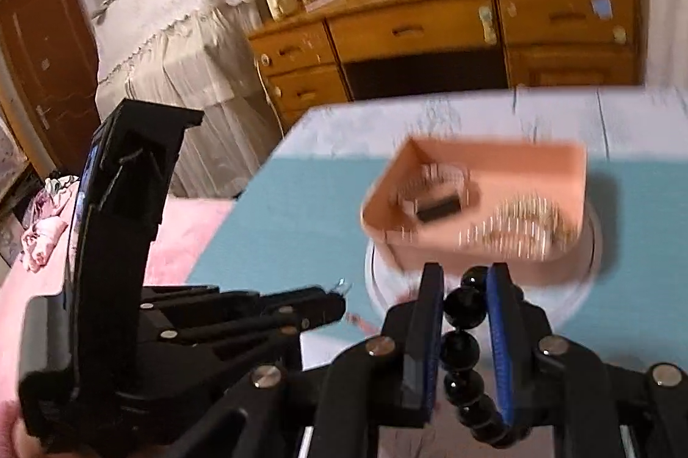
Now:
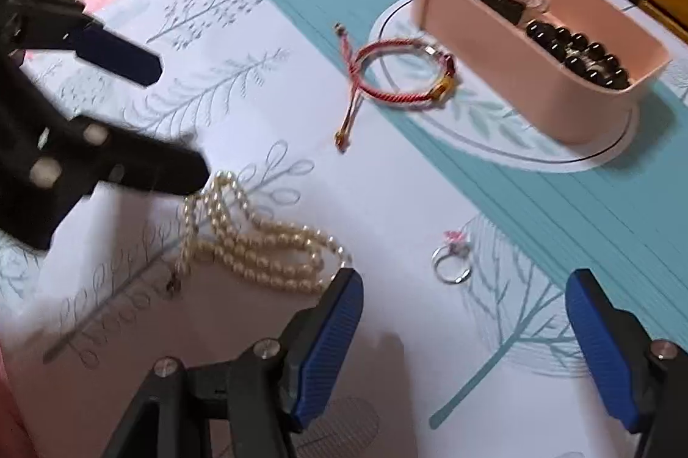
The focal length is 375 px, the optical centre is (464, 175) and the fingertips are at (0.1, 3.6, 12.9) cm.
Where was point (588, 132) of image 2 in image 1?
[574, 267]
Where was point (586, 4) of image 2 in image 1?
[494, 155]
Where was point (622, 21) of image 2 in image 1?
[530, 152]
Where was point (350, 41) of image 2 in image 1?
[367, 323]
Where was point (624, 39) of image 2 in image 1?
[544, 171]
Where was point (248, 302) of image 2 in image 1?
out of view
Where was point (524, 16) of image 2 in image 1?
[463, 205]
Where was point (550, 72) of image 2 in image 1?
[524, 263]
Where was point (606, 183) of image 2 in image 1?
[609, 289]
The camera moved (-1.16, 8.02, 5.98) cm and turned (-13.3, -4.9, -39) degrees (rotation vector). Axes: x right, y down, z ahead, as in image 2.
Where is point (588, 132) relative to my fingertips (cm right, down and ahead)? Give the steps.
Match in image 1: (574, 267)
Lens distortion: too large to triangulate
Depth ~ 21.4 cm
Right of the camera ~ 7.4 cm
Down from the camera ~ -2.6 cm
Offset = (right, down, depth) - fingertips = (7.4, -2.6, 21.4) - (0.1, 3.6, 12.9) = (7.3, -6.2, 8.5) cm
Between the fingers? no
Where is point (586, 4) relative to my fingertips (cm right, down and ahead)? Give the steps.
Match in image 1: (494, 155)
Lens distortion: too large to triangulate
Depth ~ 27.7 cm
Right of the camera ~ 10.2 cm
Down from the camera ~ -14.3 cm
Offset = (right, down, depth) - fingertips = (10.2, -14.3, 27.7) - (0.1, 3.6, 12.9) = (10.1, -17.9, 14.8) cm
Between the fingers? no
